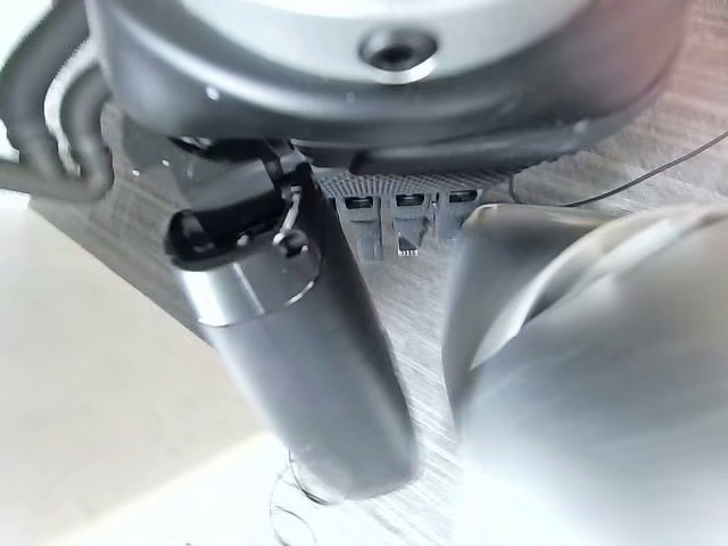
What's the z-distance of the point at [295, 290] from the camera? (Unit: centimeters) A rough figure will do. -> 6 cm
Please report the distance between the lens and the point at [600, 220]. (Unit: centimeters) A rough figure will do. -> 13 cm
What's the depth of the point at [669, 231] in this frame? (Unit: centimeters) A rough figure will do. -> 19 cm
